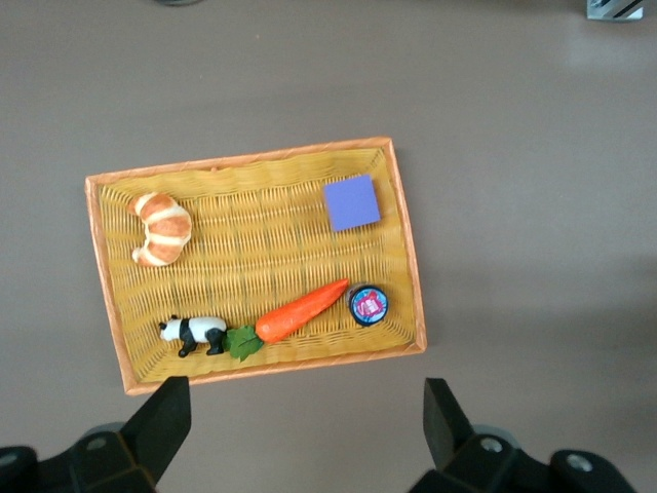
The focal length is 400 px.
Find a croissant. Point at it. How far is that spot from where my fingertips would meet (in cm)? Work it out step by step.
Where the fingertips would meet: at (306, 401), depth: about 16.4 cm
Croissant: at (167, 221), depth: about 51.2 cm
Ahead = object depth - fingertip depth = 51.2 - 16.4 = 34.8 cm
Right of the fingertips: about -20.1 cm
Down from the fingertips: about -10.0 cm
Total distance = sqrt(ahead^2 + right^2 + down^2) = sqrt(34.8^2 + (-20.1)^2 + (-10.0)^2) = 41.4 cm
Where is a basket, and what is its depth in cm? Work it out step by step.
Location: (263, 247)
Edge pixels: (102, 286), (412, 241)
Size in the image = sqrt((412 - 102)^2 + (286 - 241)^2) = 313 px
Physical size: about 39.8 cm
Distance = focal length * physical size / size in the image = 400 * 39.8 / 313 = 50.9 cm
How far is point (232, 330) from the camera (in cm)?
54.6
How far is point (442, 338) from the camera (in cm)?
58.3
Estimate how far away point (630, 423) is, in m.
0.595
